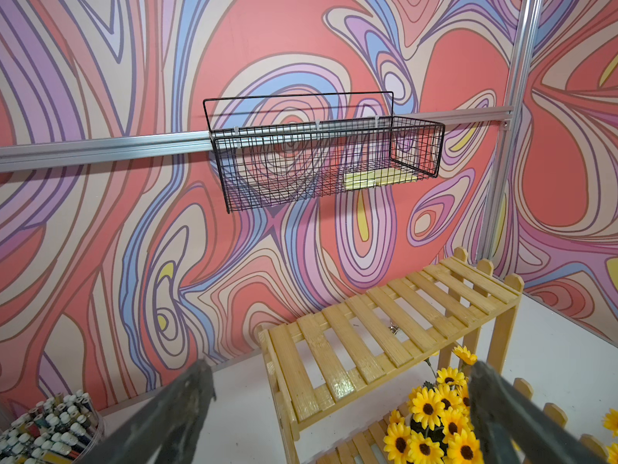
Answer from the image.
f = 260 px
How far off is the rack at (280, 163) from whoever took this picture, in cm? ~53.5 cm.
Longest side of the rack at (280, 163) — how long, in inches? ~16.1 in.
